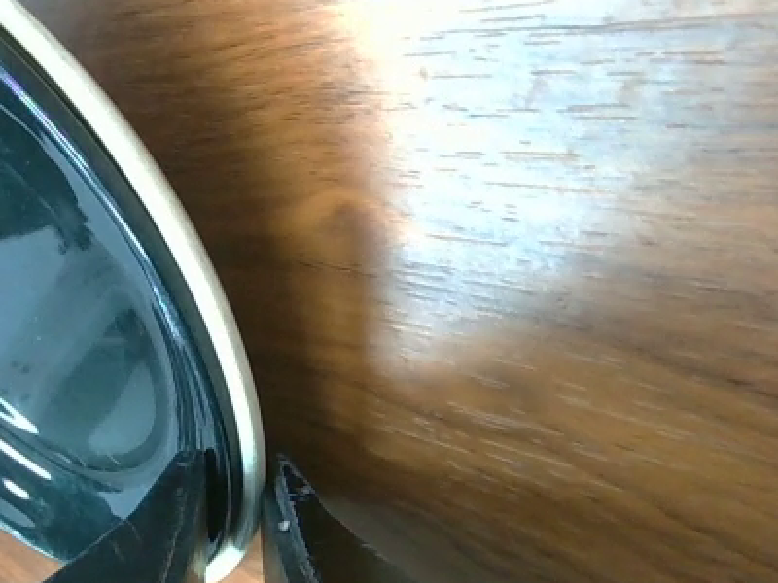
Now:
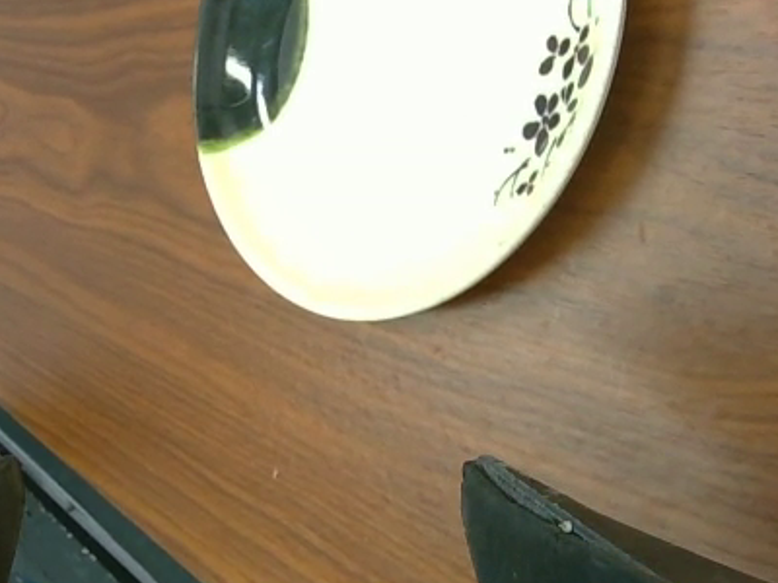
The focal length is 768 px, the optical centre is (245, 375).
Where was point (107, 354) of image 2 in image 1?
out of view
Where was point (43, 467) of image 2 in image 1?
out of view
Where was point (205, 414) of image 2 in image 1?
out of view
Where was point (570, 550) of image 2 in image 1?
on the gripper
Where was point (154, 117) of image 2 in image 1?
out of view
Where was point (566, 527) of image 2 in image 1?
on the gripper
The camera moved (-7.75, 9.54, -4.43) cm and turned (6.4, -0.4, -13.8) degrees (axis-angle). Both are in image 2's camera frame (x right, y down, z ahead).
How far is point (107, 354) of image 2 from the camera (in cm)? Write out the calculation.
Same point in image 1: out of view, so can't triangulate
Depth by eye ≈ 37.7 cm
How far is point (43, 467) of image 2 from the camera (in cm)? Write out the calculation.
Same point in image 1: out of view, so can't triangulate
Depth by eye ≈ 45.7 cm
